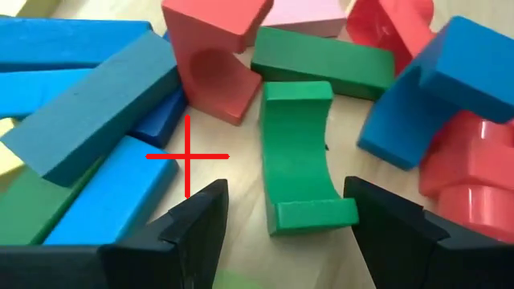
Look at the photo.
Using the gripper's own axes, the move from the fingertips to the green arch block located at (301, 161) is 9 mm right, 10 mm up and 10 mm forward.
